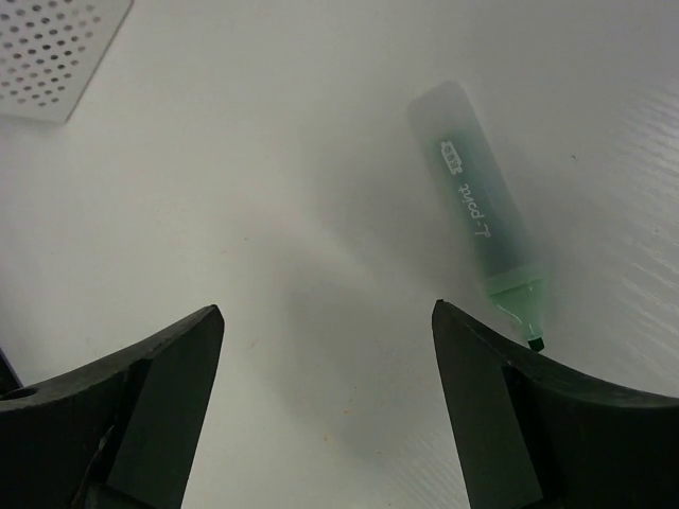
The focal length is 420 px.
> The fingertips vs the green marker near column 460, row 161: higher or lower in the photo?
lower
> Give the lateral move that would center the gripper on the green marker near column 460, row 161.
5.1cm to the right
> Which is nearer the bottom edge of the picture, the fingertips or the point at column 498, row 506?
the point at column 498, row 506
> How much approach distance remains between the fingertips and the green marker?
5.0cm
